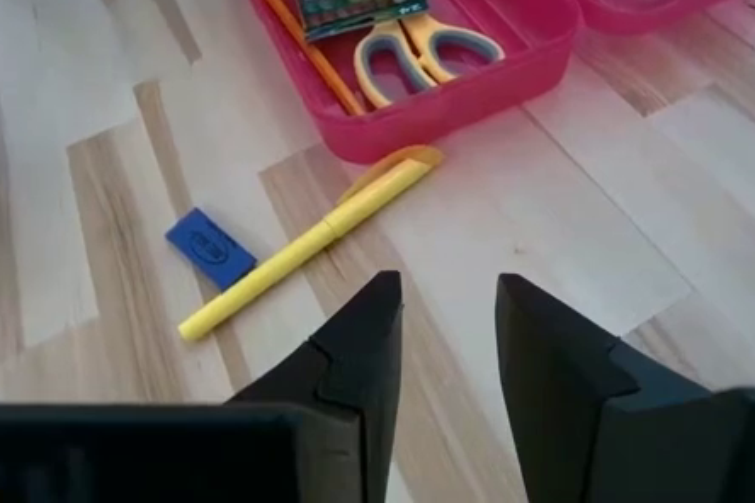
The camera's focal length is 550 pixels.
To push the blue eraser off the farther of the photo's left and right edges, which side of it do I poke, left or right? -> Left
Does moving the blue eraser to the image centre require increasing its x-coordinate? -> Yes
